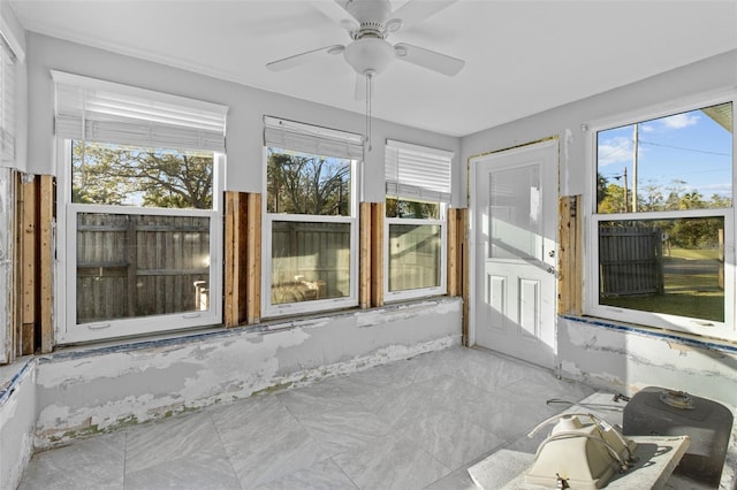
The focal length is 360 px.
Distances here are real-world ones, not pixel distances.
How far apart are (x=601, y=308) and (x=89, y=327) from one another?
13.3 ft

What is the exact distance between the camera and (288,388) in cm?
312

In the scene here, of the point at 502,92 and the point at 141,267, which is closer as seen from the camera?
the point at 141,267

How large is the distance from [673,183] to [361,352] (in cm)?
298

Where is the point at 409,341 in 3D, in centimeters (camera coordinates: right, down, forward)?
(44, 104, 394)

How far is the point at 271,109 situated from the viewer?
3.14m

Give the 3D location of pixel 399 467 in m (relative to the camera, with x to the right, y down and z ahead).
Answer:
(0.18, 1.29, 2.11)

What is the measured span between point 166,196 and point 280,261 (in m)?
1.04

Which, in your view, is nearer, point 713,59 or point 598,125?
point 713,59

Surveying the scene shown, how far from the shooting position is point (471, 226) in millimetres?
4355

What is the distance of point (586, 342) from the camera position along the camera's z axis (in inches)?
127

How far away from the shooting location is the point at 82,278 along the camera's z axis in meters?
2.46

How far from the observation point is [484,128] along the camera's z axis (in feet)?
13.5

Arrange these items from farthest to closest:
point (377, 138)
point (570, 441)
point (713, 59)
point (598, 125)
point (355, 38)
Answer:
point (377, 138)
point (598, 125)
point (713, 59)
point (355, 38)
point (570, 441)

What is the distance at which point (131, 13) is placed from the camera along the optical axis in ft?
6.81

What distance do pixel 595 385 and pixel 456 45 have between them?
2.99m

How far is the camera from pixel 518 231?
3.91 metres

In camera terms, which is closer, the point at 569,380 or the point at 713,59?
the point at 713,59

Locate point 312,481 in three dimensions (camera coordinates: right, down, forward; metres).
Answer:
(-0.30, 1.29, 1.98)

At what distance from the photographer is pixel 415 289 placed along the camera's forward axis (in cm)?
420

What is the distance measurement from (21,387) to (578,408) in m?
3.41

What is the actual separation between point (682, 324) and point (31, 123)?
4700mm

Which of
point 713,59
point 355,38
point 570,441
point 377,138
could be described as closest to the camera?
point 570,441
